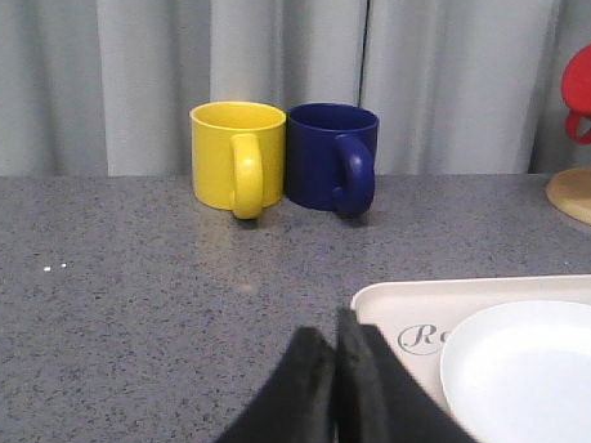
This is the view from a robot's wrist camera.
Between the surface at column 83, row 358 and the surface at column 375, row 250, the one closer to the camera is the surface at column 83, row 358.
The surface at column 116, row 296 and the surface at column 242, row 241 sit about 12 cm from each other.
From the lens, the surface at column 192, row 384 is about 38 cm away.
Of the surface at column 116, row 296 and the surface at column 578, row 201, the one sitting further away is the surface at column 578, row 201.
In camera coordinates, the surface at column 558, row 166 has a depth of 72 cm.
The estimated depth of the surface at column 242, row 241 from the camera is 54 cm.
